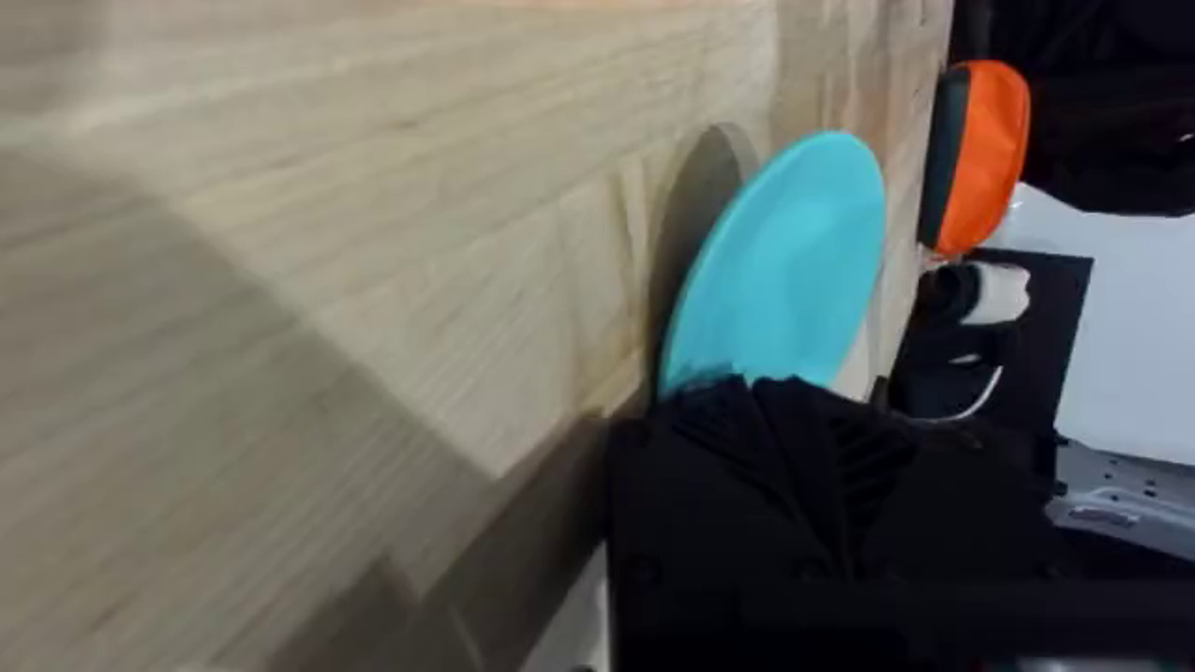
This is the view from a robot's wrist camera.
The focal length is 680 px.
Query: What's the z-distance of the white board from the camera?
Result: ~1749 millimeters
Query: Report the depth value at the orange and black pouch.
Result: ~815 millimeters
